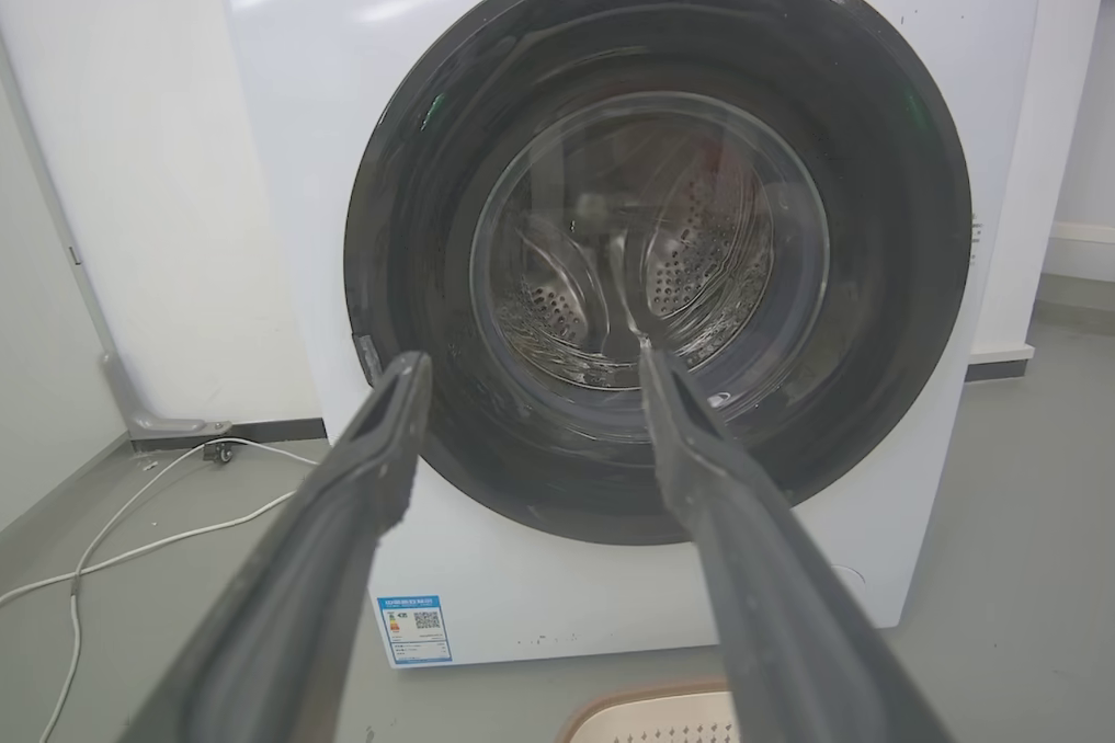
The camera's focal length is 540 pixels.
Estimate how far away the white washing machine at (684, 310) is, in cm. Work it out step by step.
Physical size ≈ 59.6 cm
Edges: (298, 310), (976, 310)
Size in the image = 976 - 298 = 678 px
Depth = focal length · physical size / size in the image = 540 · 59.6 / 678 = 47.5 cm
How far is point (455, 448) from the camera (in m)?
0.48
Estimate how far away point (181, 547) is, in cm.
90.7
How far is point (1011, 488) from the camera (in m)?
0.86
